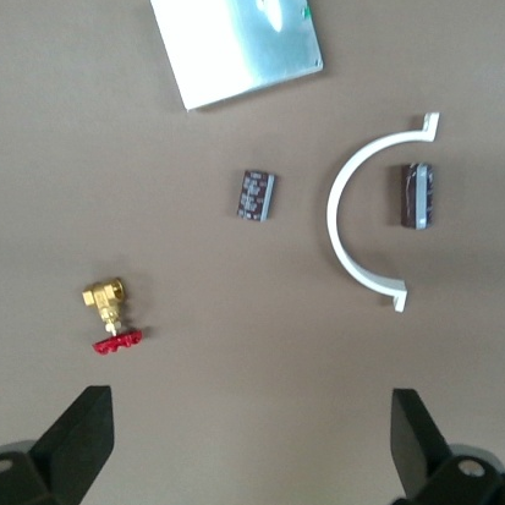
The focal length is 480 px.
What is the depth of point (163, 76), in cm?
46.1
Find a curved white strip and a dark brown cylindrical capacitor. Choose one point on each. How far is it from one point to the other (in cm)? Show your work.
Curved white strip: pixel (384, 285), depth ≈ 48.7 cm
Dark brown cylindrical capacitor: pixel (417, 175), depth ≈ 44.8 cm
Difference in the image plane ≈ 11.1 cm
Depth difference = 48.7 - 44.8 = 3.9 cm
Distance = √(difference in the image plane² + depth difference²) = √(11.1² + 3.9²) = 11.8 cm
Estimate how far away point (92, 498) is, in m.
0.586
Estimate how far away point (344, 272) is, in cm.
50.7
